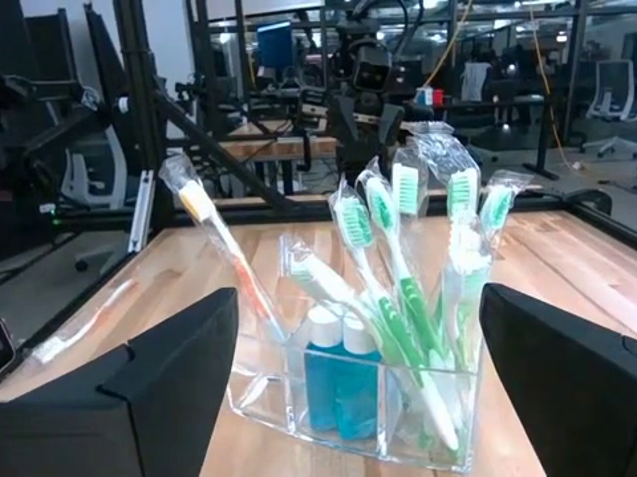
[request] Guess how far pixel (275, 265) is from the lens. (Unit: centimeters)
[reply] Maybe 60.2 centimeters.
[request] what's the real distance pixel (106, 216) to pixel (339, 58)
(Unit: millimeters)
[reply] I get 514 millimeters.
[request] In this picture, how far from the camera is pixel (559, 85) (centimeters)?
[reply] I'd say 452.8 centimeters.
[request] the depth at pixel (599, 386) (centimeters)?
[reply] I'd say 6.7 centimeters.
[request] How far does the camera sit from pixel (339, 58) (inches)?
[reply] Roughly 23.7 inches.
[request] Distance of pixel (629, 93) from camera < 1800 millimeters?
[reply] no
